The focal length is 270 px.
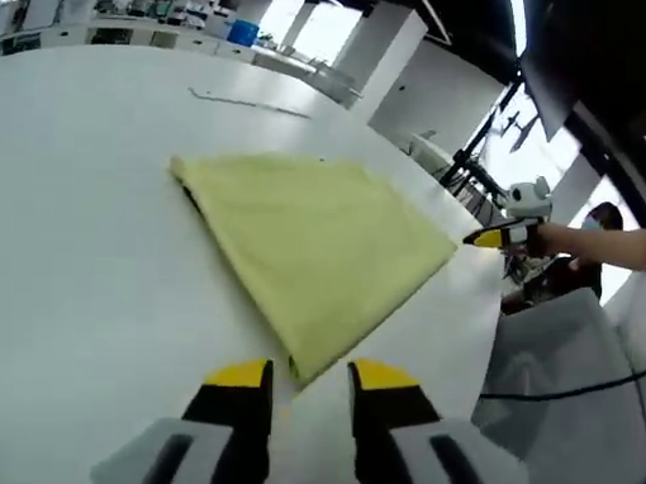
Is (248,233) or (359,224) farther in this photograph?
(359,224)

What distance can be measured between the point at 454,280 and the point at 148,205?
0.38m

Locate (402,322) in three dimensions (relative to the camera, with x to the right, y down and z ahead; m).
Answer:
(0.071, 0.071, 0.224)

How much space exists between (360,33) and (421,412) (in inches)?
208.07

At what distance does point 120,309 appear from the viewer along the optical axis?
110 mm

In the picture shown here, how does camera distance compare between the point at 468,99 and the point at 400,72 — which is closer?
the point at 468,99

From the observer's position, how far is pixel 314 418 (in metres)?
0.13

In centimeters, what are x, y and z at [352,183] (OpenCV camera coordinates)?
(4.5, -8.8, 39.2)

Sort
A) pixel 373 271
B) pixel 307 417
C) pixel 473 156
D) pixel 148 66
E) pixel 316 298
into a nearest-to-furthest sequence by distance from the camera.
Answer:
pixel 307 417
pixel 316 298
pixel 373 271
pixel 148 66
pixel 473 156

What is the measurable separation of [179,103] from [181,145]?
0.499 ft

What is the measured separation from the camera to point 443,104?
4.21 metres

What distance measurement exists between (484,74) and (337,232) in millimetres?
5473

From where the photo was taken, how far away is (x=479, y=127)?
3.94 meters

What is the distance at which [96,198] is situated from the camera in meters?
0.15

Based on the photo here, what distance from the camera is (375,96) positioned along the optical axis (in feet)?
13.95

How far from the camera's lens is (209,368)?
4.67 inches

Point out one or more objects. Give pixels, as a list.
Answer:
- white table [44,270]

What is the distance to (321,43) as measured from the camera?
4781 mm
